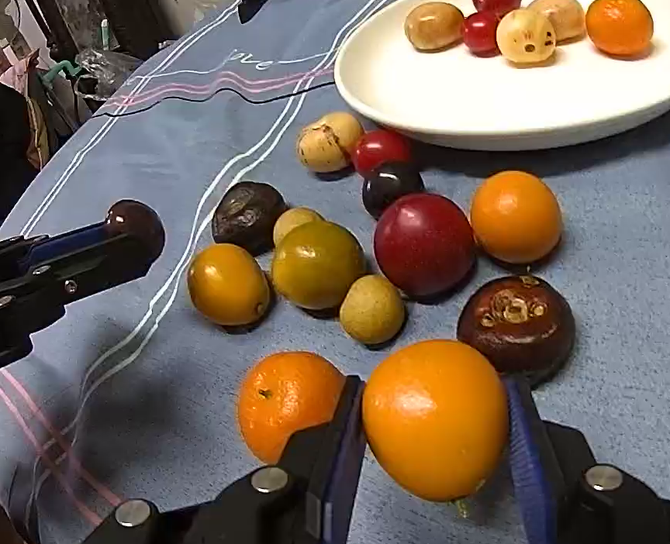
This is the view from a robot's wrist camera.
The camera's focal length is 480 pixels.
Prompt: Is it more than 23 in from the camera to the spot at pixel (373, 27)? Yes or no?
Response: no

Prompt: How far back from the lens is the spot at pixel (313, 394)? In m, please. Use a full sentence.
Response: The range from the camera to the spot at pixel (313, 394) is 0.156 m.

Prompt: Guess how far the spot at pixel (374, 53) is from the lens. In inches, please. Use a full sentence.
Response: The range from the camera to the spot at pixel (374, 53) is 13.0 in.

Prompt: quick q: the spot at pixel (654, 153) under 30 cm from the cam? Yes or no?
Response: yes

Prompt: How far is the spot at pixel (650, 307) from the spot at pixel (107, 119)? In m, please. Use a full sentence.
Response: The straight-line distance between the spot at pixel (650, 307) and the spot at pixel (107, 119) is 0.603 m.

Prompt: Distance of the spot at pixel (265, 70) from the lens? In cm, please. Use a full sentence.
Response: In camera coordinates, the spot at pixel (265, 70) has a depth of 43.7 cm.

